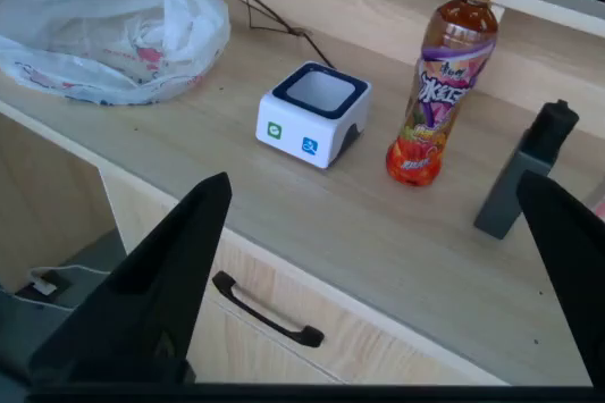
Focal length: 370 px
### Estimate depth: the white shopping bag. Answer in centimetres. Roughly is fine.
55 cm

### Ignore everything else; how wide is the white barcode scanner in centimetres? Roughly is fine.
12 cm

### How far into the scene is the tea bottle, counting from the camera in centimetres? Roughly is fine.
36 cm

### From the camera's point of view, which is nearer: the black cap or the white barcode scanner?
the black cap

